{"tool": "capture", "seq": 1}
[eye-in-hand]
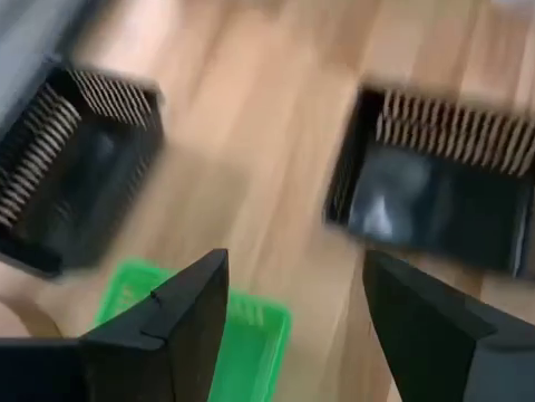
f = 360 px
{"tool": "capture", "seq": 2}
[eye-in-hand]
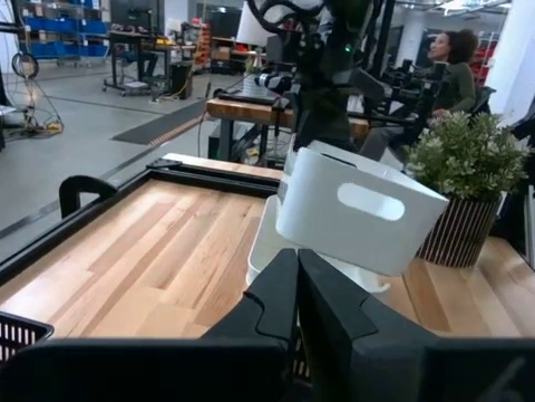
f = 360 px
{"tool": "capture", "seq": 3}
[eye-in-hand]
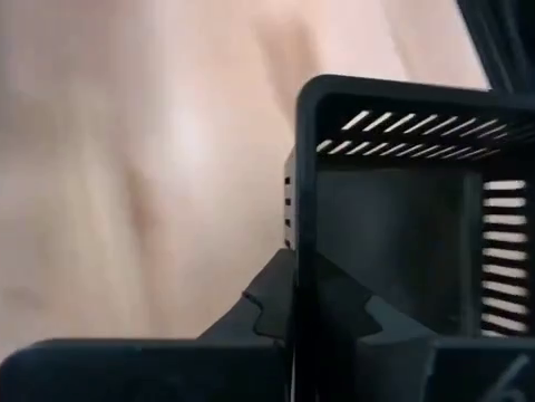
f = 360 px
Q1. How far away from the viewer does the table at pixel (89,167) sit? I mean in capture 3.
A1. It's about 17.7 cm away.

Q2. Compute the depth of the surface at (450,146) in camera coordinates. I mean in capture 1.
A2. 27.3 cm.

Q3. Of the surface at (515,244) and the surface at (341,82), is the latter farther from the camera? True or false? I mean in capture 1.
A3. True

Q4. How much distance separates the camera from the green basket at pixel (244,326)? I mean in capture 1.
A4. I'd estimate 24.6 cm.

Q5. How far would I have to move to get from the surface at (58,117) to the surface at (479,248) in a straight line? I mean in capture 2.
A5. Close to 439.0 cm.

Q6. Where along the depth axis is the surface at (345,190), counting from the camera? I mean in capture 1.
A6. Depth: 27.4 cm.

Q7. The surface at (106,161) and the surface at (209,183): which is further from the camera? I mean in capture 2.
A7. The surface at (106,161) is the farther one.

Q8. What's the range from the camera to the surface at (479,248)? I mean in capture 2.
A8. I'd say 56.7 cm.

